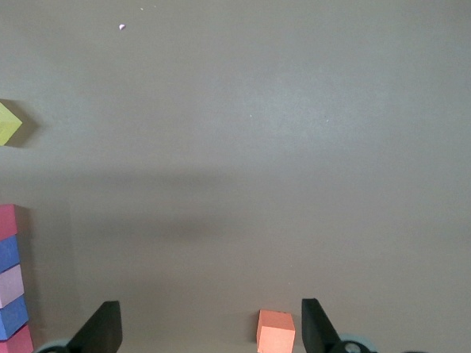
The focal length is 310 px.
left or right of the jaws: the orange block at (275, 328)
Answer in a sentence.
The lateral correction needed for the orange block at (275, 328) is to the right.
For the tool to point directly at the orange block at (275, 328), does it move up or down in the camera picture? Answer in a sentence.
Pointing the TCP at the orange block at (275, 328) means moving it in the image down.
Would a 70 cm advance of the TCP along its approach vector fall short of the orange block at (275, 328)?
no
